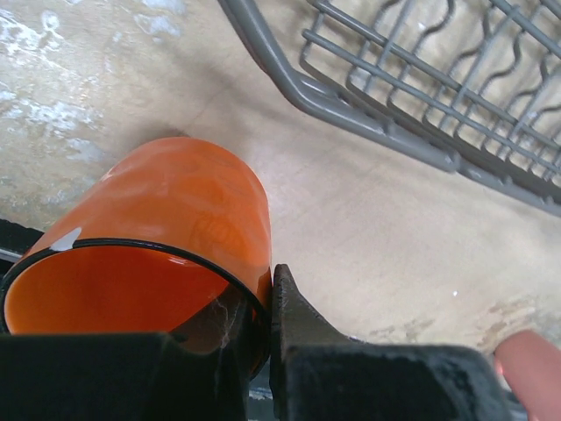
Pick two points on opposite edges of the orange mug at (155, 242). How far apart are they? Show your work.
Actual span ≈ 6.9 cm
Opposite edges: (49, 229), (270, 258)
Span in the image = √((270 - 49)² + (258 - 229)²) = 223 px
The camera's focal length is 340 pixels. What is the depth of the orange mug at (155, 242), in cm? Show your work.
Depth = focal length × actual span / span in the image = 340 × 6.9 / 223 = 10.5 cm
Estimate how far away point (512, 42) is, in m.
0.199
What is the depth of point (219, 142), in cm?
19.6
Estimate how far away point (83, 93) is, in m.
0.165
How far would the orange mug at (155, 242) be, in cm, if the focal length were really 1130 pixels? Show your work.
Depth = focal length × actual span / span in the image = 1130 × 6.9 / 223 = 35.0 cm
